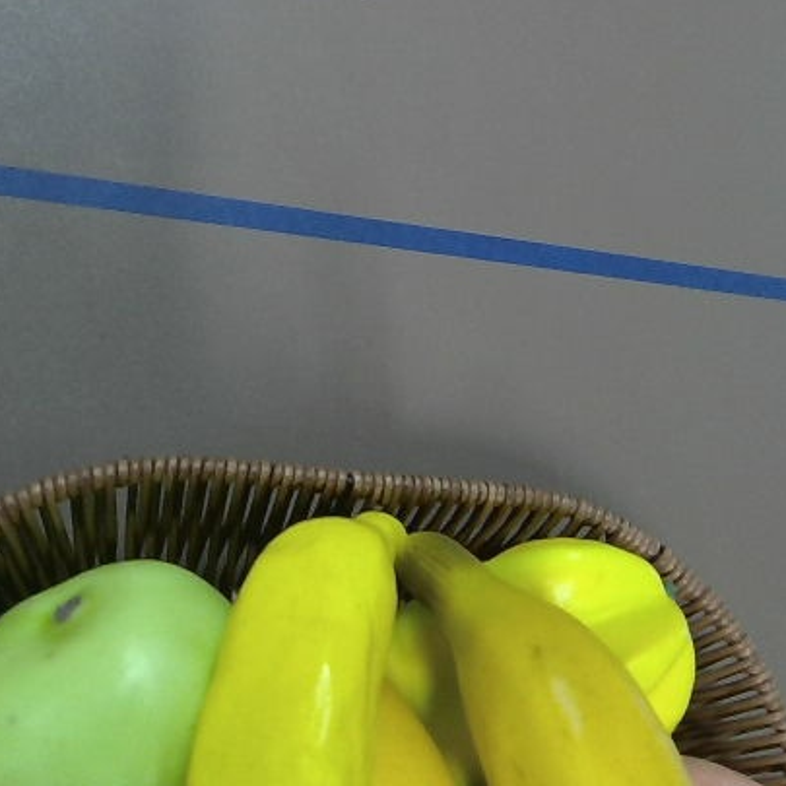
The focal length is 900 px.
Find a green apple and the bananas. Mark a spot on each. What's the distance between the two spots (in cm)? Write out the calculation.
Green apple: pixel (84, 670), depth ~ 19.3 cm
Bananas: pixel (307, 651), depth ~ 17.3 cm
Difference in the image plane ~ 4.9 cm
Depth difference = 19.3 - 17.3 = 2.0 cm
Straight-line distance = sqrt(difference in the image plane**2 + depth difference**2) = sqrt(4.9**2 + 2.0**2) = 5.3 cm
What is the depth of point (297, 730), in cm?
16.2
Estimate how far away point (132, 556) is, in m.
0.246
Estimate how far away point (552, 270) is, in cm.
34.4
